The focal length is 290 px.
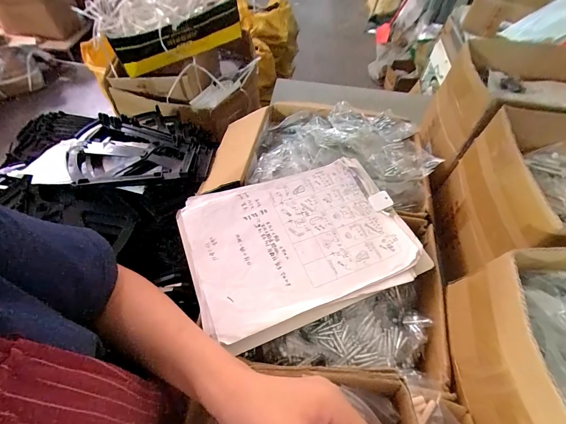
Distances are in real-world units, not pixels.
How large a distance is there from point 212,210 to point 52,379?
0.284 meters

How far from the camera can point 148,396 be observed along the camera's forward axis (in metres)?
0.259

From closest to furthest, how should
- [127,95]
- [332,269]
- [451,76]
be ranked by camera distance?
[332,269]
[451,76]
[127,95]

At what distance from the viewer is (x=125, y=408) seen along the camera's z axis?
0.733 ft

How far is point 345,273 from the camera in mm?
399

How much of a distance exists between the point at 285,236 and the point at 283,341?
0.144 meters

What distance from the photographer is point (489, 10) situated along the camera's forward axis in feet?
3.442

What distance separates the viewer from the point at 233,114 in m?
0.803

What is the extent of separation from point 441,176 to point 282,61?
1311 millimetres

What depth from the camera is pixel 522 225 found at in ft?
1.206

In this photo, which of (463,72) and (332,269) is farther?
(463,72)

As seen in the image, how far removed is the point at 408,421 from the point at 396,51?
2.630 meters

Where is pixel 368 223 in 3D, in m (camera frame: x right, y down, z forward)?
(0.132, 0.019, 0.445)

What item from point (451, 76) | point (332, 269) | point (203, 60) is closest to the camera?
point (332, 269)

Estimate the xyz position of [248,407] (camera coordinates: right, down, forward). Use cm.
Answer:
(-2.5, 14.3, 20.9)

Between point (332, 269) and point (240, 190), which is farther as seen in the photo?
point (240, 190)

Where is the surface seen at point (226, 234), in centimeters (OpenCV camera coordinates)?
(-8.3, 3.4, 42.2)

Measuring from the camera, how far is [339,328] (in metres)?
0.387

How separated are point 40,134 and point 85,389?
3.963ft

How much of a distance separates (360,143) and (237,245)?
12.29 inches

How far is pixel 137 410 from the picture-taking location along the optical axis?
235 mm

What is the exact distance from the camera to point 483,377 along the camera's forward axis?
30.0 centimetres

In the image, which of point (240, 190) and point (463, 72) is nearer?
point (240, 190)
